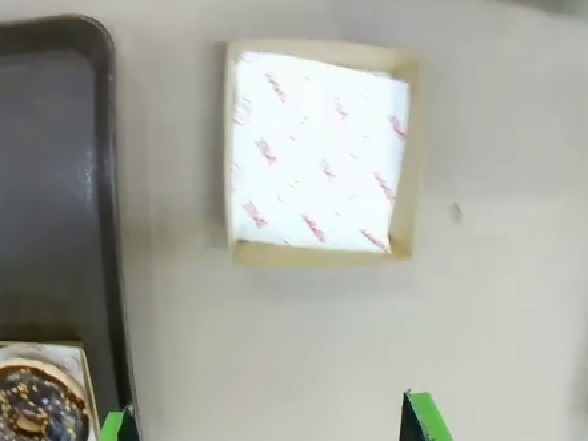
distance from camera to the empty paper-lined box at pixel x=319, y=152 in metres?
Around 0.332 metres.
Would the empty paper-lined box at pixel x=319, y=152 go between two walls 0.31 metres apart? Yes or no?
Yes.
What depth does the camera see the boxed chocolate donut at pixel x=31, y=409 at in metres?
Around 0.303 metres.
